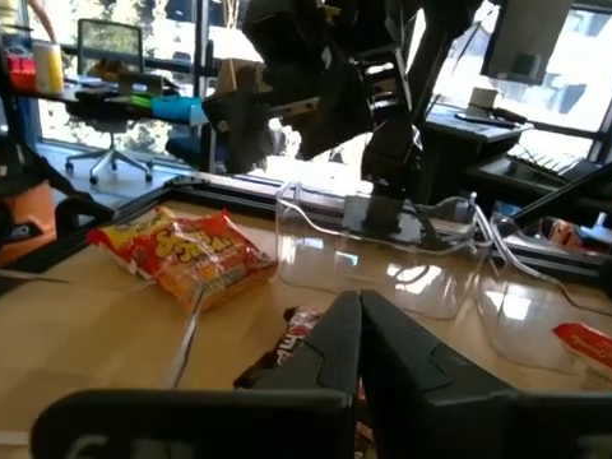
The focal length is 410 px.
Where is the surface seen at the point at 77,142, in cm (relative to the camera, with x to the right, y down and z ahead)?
(-198.1, -75.5, 361.6)

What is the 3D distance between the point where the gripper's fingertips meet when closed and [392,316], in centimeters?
2.3

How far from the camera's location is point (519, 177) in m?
0.99

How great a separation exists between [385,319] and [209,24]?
3.61 m

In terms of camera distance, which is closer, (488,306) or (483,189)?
(488,306)

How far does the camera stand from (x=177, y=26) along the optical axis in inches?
129.47

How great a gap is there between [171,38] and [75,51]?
0.75 metres

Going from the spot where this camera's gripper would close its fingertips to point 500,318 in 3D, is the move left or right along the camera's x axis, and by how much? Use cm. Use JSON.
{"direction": "right", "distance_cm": 23.0}

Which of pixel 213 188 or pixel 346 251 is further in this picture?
pixel 213 188

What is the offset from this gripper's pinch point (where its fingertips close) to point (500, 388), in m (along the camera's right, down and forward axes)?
(0.014, 0.002, -0.052)

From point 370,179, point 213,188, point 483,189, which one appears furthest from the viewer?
point 483,189

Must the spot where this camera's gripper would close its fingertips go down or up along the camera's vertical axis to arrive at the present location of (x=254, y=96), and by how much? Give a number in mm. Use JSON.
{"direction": "up", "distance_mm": 137}

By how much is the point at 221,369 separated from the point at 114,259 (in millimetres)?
229

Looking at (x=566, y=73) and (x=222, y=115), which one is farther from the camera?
(x=566, y=73)

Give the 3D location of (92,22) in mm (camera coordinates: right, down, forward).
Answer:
(-1657, -1608, 3238)

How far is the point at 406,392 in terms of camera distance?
63mm

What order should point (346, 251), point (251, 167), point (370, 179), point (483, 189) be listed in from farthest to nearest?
point (483, 189), point (370, 179), point (346, 251), point (251, 167)

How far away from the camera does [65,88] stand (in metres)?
2.07

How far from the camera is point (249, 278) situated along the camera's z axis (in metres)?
0.47

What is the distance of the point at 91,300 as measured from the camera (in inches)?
16.85

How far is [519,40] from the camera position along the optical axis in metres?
1.04

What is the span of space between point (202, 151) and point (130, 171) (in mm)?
1357

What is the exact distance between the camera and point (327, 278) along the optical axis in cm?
51.0

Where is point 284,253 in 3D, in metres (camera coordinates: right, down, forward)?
(-0.025, 0.029, 0.501)

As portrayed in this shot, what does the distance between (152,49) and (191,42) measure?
33.1cm

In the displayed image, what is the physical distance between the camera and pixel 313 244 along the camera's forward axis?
1.627ft

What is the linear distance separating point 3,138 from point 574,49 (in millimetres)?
3624
